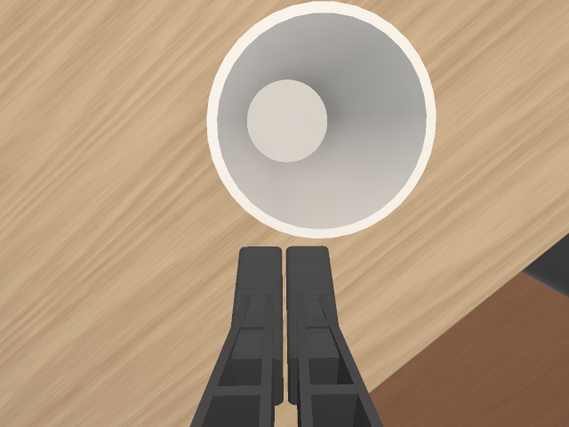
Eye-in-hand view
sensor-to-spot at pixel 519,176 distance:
25.7 cm.
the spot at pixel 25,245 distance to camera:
23.8 cm.
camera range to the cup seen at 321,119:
23.5 cm.
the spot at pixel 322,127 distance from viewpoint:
23.6 cm.
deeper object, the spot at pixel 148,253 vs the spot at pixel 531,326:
The spot at pixel 531,326.
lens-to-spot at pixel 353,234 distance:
25.5 cm.
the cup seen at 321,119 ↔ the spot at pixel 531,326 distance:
122.6 cm.
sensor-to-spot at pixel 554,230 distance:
26.7 cm.
